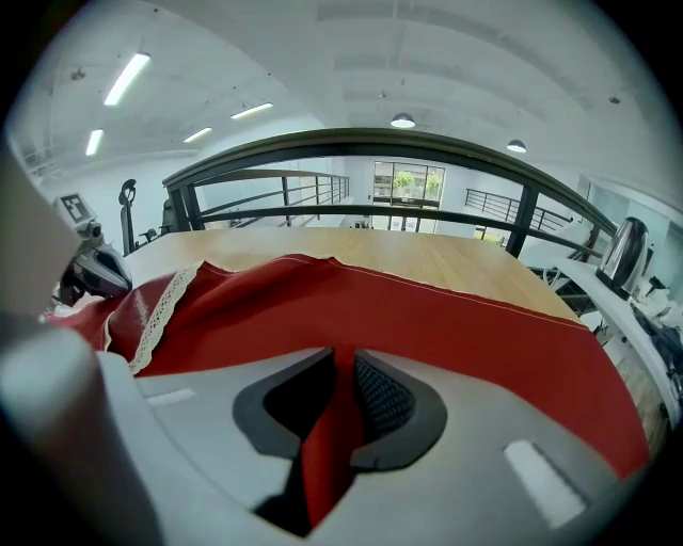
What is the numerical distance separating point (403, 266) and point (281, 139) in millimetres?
500

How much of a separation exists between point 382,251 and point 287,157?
42.0 centimetres

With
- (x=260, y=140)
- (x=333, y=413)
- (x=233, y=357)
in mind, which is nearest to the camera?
(x=333, y=413)

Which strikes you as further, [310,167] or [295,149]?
[310,167]

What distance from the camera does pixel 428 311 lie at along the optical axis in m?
0.14

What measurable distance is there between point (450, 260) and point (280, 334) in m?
0.28

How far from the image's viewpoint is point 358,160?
5770mm

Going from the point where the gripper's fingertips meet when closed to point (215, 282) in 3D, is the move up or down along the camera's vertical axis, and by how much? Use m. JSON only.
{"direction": "up", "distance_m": 0.041}

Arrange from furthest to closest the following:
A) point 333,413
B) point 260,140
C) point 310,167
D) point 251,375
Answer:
point 310,167 → point 260,140 → point 333,413 → point 251,375

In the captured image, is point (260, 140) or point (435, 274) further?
point (260, 140)

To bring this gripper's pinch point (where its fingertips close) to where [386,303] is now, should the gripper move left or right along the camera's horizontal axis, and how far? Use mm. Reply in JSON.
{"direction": "right", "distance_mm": 46}

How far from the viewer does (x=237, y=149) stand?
15.95 inches

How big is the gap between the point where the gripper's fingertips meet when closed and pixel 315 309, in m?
0.04

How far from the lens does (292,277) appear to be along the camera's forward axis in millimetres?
155

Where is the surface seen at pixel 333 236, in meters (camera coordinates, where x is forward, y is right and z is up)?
(0.344, -0.023, 0.076)

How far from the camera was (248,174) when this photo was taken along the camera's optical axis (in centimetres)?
102.0

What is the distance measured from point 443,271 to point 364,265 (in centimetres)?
12.0

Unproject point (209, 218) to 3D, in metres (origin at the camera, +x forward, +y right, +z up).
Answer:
(0.577, -0.598, 0.237)

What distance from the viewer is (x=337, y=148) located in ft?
1.29

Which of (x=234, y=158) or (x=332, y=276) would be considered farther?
(x=234, y=158)

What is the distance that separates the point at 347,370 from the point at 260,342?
74mm

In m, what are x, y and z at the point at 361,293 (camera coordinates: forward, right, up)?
(0.150, 0.016, -0.021)

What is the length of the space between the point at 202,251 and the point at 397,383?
1.259 ft

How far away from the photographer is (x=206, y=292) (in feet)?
0.47

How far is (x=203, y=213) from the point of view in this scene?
24.44 inches

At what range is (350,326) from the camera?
12.9 centimetres

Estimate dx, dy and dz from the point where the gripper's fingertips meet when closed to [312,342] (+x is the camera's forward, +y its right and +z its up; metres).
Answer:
(0.014, -0.018, -0.004)
